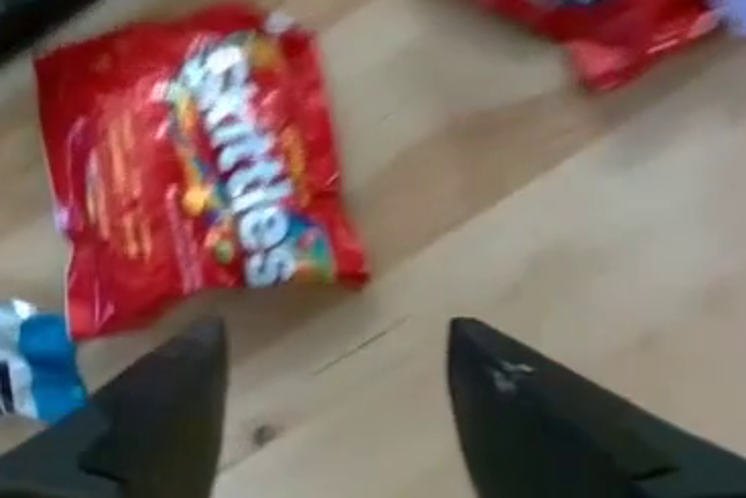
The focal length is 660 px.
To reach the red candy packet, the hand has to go left.
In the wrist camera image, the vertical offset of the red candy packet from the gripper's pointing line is 2.0 cm up.
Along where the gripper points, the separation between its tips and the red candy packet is 5.2 cm.
